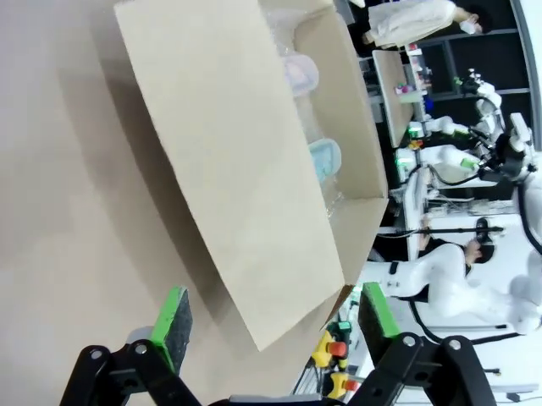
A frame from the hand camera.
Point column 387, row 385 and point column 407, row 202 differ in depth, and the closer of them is point column 387, row 385.
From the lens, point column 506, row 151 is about 21 inches away.
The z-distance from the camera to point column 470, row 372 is 3 inches.
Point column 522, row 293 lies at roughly 28 inches from the camera.
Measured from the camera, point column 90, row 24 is 8 inches away.
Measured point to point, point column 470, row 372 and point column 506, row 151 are 26 inches apart.
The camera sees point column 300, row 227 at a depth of 11 inches.
